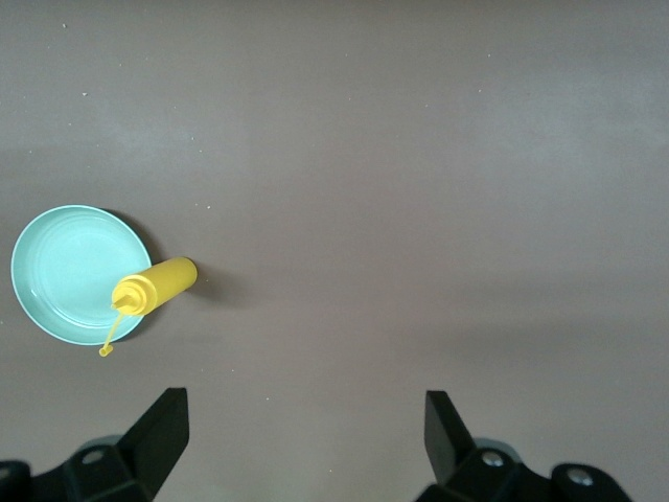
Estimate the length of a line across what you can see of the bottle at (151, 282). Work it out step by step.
Actual size ≈ 4.3 cm
Edges: (147, 269), (160, 304)
Size in the image = √((160 - 147)² + (304 - 269)²) = 37 px
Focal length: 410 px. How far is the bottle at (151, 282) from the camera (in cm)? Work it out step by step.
Distance from the camera = focal length · actual size / size in the image = 410 · 4.3 / 37 = 47.6 cm
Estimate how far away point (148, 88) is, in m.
0.540
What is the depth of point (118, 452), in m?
0.112
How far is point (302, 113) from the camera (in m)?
0.542
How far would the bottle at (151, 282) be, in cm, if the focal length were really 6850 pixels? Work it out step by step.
Distance from the camera = focal length · actual size / size in the image = 6850 · 4.3 / 37 = 796.1 cm
